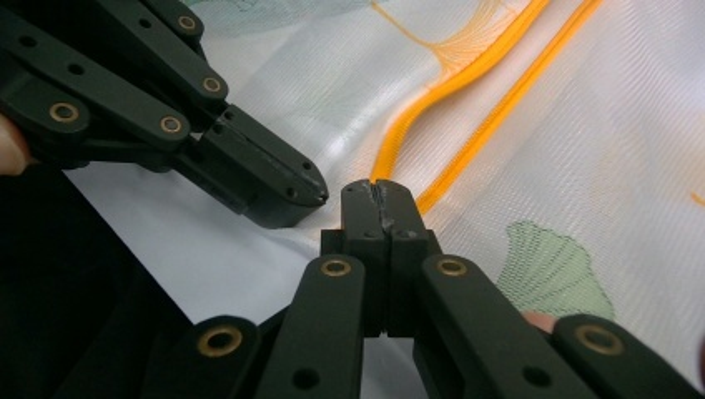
(1) Is the spot at (335, 57) more in the foreground than the spot at (92, 65)? True or false?
Solution: false
(2) Is the spot at (258, 92) more in the foreground than the spot at (90, 80)? True or false?
Solution: false
(3) Is the spot at (250, 70) more in the foreground than the spot at (504, 115)? True or false?
Solution: false
